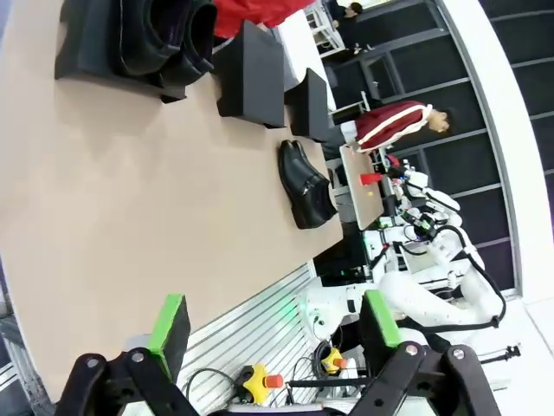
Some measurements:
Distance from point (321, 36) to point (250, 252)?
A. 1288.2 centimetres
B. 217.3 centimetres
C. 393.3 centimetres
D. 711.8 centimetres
C
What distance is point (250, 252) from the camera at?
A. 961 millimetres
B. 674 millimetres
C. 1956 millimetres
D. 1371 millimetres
B
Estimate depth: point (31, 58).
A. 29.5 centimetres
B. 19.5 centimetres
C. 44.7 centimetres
A
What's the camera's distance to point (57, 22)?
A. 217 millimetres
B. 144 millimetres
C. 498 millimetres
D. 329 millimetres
D
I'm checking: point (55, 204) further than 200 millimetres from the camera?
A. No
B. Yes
B
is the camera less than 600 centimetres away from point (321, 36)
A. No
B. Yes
B
